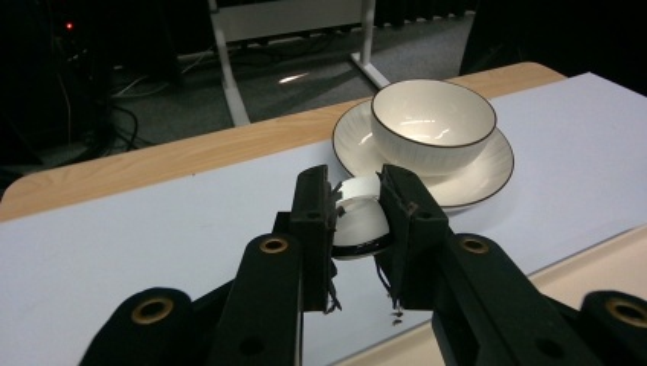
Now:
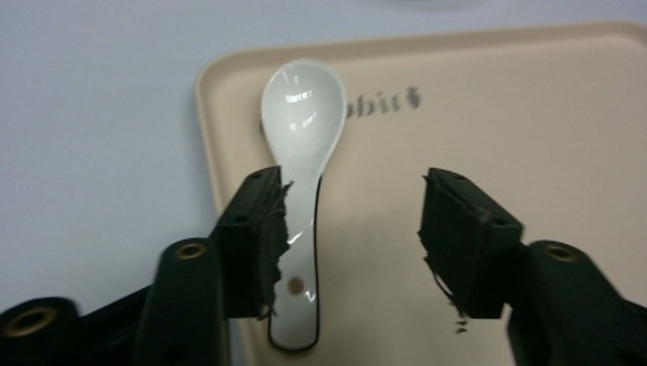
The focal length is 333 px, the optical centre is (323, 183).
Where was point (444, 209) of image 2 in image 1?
on the gripper
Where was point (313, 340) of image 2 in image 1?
out of view
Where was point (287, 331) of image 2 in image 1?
out of view
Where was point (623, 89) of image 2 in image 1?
out of view
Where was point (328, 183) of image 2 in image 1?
out of view
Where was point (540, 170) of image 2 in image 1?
out of view
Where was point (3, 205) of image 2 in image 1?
out of view
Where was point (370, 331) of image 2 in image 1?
out of view
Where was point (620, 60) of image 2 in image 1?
out of view
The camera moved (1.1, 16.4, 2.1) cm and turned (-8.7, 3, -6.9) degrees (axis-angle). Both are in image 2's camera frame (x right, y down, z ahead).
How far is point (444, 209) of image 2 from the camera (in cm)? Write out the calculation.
Match in image 1: it moves with the camera, so can't triangulate
Estimated depth ≈ 8.8 cm
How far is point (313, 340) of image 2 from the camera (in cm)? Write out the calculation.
Match in image 1: out of view, so can't triangulate
Estimated depth ≈ 11.9 cm
